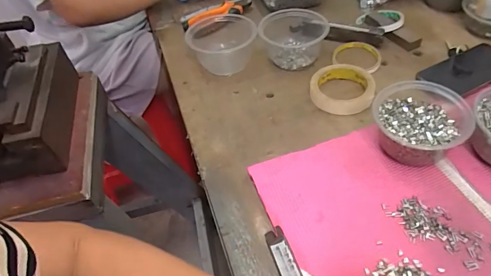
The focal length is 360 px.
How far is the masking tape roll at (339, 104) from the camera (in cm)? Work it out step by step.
Opposite edges: (309, 89), (375, 89)
Physical size ≈ 10.4 cm
Size in the image = 375 - 309 = 66 px
Distance = focal length * physical size / size in the image = 360 * 10.4 / 66 = 56.7 cm
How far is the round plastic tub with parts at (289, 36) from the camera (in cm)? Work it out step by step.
Opposite edges: (257, 30), (329, 30)
Physical size ≈ 12.5 cm
Size in the image = 329 - 257 = 72 px
Distance = focal length * physical size / size in the image = 360 * 12.5 / 72 = 62.5 cm
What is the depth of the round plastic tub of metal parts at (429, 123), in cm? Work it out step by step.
Opposite edges: (374, 121), (475, 121)
Physical size ≈ 13.0 cm
Size in the image = 475 - 374 = 101 px
Distance = focal length * physical size / size in the image = 360 * 13.0 / 101 = 46.3 cm
